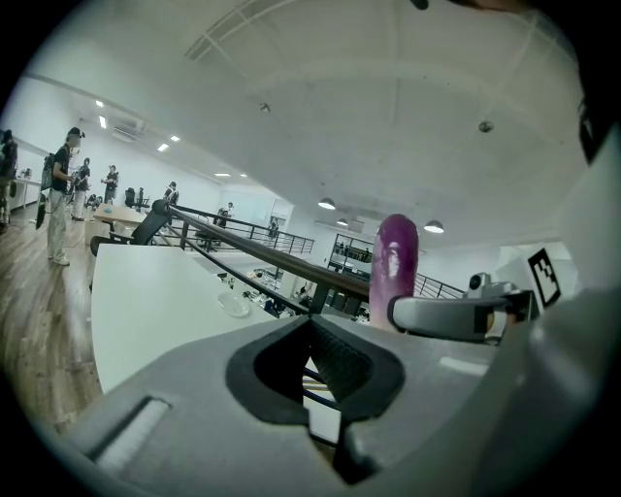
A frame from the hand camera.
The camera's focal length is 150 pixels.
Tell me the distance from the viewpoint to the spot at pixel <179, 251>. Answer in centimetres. 96 centimetres
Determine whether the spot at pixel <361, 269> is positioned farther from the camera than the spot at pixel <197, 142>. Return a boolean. True
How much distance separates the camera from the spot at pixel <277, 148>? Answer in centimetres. 379 centimetres
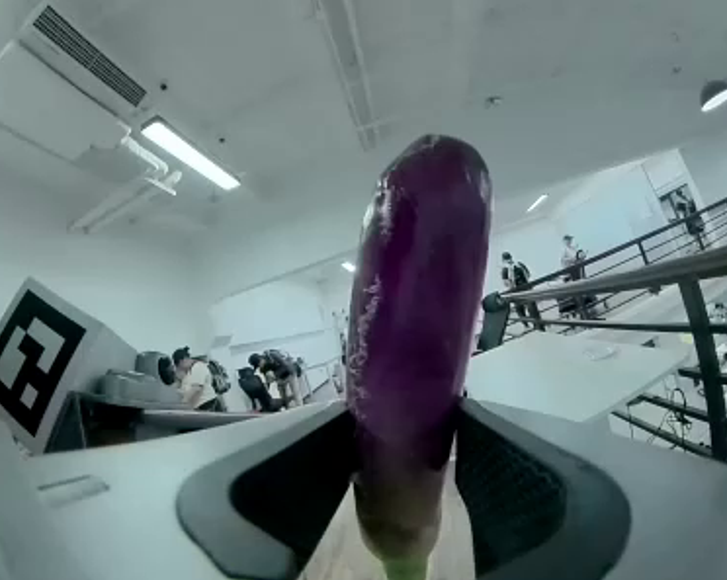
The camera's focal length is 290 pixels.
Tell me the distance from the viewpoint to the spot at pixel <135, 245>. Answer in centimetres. 359 centimetres
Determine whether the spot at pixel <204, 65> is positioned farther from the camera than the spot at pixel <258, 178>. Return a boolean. False
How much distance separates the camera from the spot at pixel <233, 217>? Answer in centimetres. 461 centimetres
